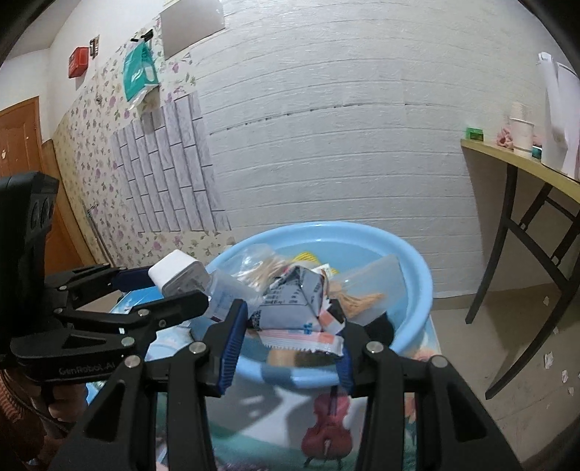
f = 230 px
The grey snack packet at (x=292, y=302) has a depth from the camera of 102 millimeters.
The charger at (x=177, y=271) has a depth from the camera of 145 millimeters.
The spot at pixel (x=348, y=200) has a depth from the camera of 740 millimeters.
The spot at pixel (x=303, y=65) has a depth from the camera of 558 millimeters.
